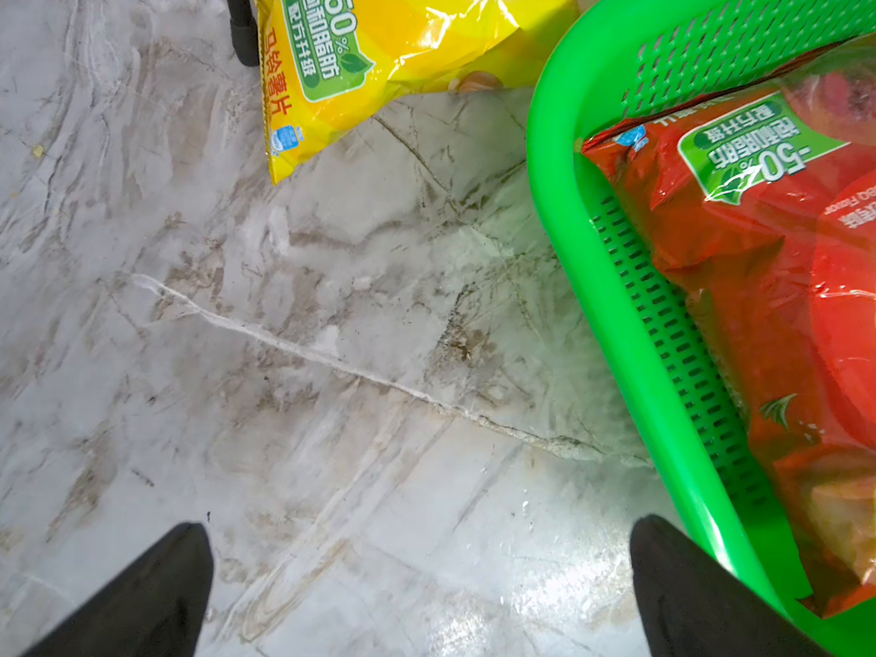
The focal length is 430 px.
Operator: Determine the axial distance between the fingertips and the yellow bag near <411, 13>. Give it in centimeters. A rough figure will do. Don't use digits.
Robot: Sixteen centimetres.
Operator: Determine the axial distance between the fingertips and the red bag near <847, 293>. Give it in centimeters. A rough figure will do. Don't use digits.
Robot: Eight centimetres.
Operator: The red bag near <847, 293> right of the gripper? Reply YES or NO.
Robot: YES.
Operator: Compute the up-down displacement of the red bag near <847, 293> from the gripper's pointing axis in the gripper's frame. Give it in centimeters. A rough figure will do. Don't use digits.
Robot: Two centimetres up.
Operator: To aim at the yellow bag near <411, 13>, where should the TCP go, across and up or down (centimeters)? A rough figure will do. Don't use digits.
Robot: Zero centimetres to the left, then eleven centimetres up.
